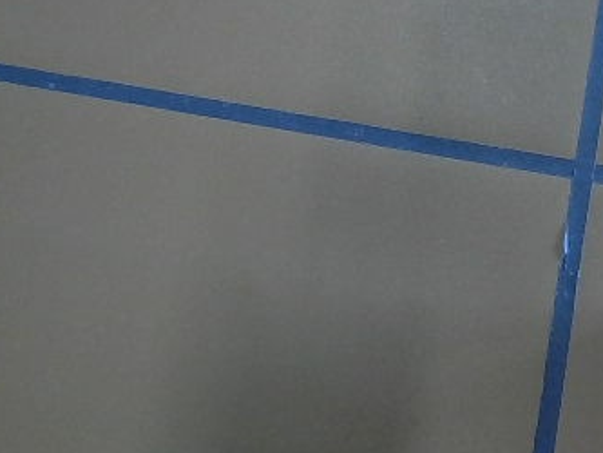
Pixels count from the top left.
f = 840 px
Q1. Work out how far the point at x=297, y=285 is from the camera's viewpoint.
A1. Its depth is about 429 millimetres.

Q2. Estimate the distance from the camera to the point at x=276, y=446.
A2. Around 417 millimetres.

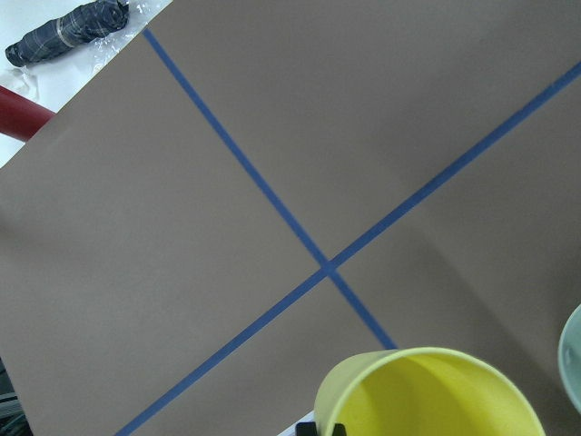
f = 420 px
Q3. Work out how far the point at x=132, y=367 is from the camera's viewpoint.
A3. Its depth is about 458 millimetres.

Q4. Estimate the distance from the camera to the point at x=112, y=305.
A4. Around 480 millimetres.

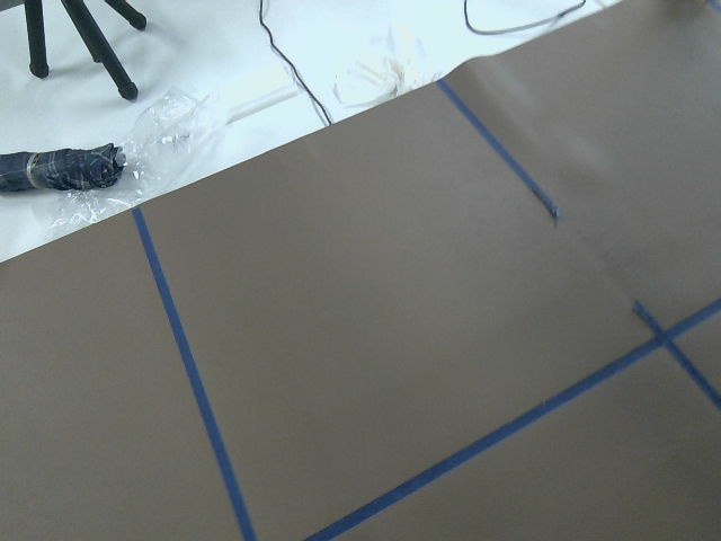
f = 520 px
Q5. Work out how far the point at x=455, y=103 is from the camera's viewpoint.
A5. Its depth is about 636 millimetres.

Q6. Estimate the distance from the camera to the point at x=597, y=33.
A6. Around 684 millimetres.

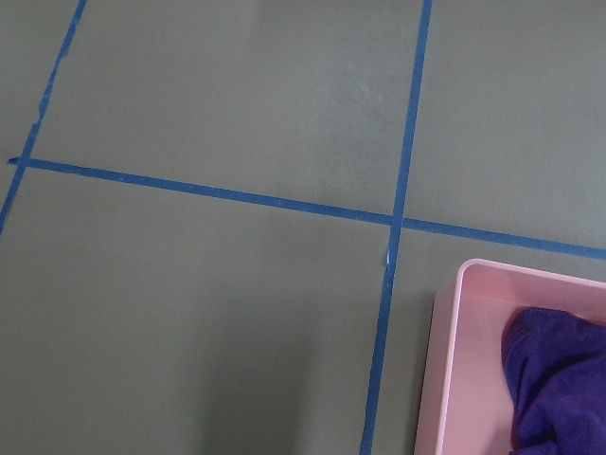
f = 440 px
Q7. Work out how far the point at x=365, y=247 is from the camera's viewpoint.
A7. Its depth is about 431 millimetres.

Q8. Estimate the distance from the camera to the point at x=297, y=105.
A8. Around 473 millimetres.

